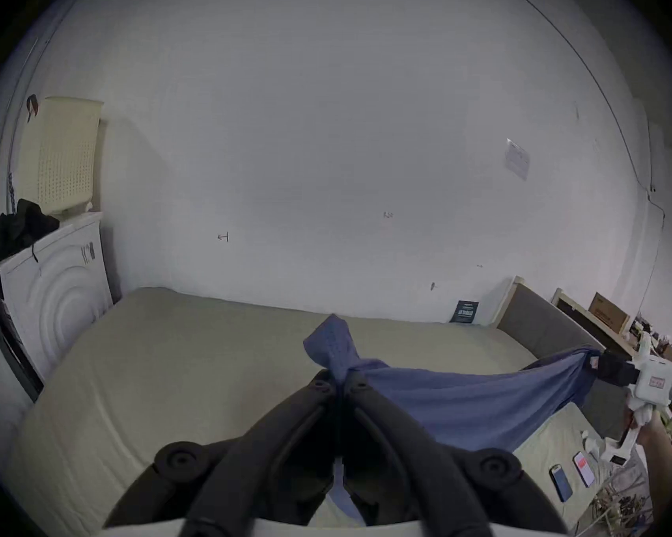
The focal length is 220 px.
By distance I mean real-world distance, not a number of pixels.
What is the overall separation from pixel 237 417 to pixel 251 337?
326 mm

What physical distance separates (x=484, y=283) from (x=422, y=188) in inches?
27.64

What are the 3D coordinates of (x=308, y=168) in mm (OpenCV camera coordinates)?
(-104, -374, 780)

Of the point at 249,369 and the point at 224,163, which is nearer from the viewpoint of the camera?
the point at 249,369

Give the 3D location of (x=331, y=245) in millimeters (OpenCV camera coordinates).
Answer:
(-17, -95, 909)

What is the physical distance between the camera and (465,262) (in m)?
1.04

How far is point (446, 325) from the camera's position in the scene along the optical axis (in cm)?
110.9

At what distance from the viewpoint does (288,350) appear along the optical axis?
70.4cm

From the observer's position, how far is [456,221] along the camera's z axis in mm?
946

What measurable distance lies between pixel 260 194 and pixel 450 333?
1095 mm

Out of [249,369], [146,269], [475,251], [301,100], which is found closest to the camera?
[249,369]

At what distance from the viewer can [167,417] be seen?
34.9cm

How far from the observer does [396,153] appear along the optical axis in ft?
2.61

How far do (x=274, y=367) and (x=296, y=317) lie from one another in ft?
1.04

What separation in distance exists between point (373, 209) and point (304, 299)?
0.48 metres

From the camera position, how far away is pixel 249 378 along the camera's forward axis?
55.3 centimetres

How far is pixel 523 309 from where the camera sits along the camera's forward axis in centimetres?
98.2

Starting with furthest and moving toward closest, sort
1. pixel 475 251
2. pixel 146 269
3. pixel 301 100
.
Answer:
pixel 475 251, pixel 146 269, pixel 301 100

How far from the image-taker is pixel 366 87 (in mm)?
676

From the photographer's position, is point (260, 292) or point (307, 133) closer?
point (307, 133)

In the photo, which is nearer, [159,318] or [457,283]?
[159,318]

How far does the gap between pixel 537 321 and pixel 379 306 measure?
90.3cm

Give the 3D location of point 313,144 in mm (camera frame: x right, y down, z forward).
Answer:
(-84, -459, 748)
